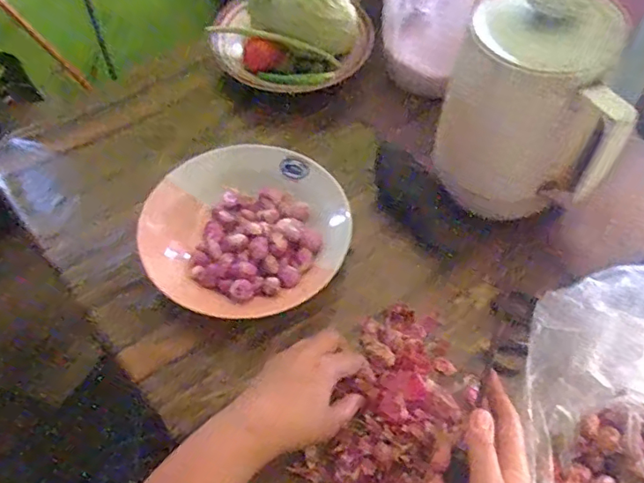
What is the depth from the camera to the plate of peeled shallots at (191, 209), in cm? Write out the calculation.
Edges: (136, 232), (352, 232)
Real span across the view ~ 21.8 cm
Span in the image = 352 - 136 = 216 px
Focal length ~ 530 px
Distance from the camera = focal length * real span / span in the image = 530 * 21.8 / 216 = 53.5 cm
